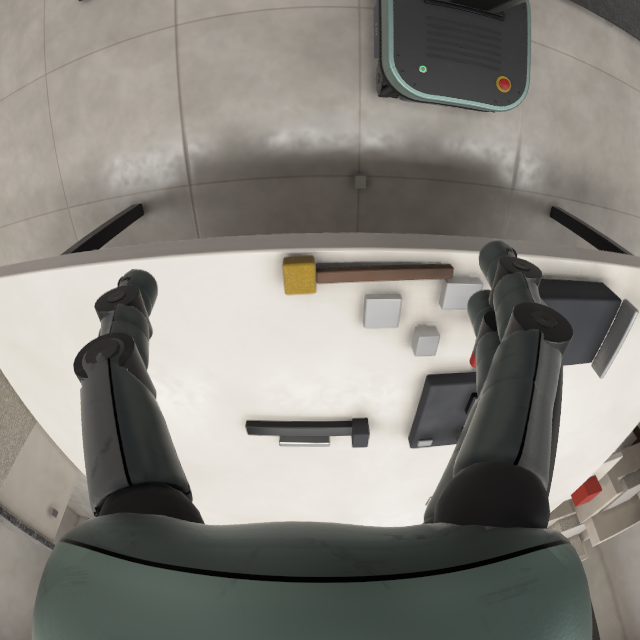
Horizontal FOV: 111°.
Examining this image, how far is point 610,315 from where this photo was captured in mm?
387

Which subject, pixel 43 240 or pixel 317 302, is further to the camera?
pixel 43 240

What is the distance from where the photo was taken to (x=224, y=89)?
86.5 centimetres

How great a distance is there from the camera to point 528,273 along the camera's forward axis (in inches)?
3.62

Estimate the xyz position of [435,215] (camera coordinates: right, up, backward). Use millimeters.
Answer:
(424, 384, -1125)

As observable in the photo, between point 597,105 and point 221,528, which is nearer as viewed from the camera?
point 221,528

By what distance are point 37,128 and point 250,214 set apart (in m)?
1.038

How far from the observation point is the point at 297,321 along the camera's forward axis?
467mm

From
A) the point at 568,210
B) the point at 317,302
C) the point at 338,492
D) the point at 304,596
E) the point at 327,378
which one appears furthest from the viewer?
the point at 568,210

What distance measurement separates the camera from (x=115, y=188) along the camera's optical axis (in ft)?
3.403

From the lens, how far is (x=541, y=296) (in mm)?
375

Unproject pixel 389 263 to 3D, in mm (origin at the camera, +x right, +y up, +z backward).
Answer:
(89, 72, -414)

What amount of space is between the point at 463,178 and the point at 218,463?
1181mm

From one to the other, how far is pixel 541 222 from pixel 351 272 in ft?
3.876

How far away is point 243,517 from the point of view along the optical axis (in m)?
0.918

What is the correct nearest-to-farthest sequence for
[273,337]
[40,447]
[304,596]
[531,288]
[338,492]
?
[304,596]
[531,288]
[273,337]
[338,492]
[40,447]

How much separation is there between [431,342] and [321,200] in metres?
0.801

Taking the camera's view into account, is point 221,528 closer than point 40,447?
Yes

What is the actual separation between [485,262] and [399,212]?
43.21 inches

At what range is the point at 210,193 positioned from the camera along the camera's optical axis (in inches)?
42.41

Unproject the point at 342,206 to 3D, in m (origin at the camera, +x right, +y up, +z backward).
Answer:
(0.079, 0.399, -1.115)

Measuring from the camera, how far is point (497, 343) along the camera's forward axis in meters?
0.100

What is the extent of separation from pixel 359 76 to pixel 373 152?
0.876 ft
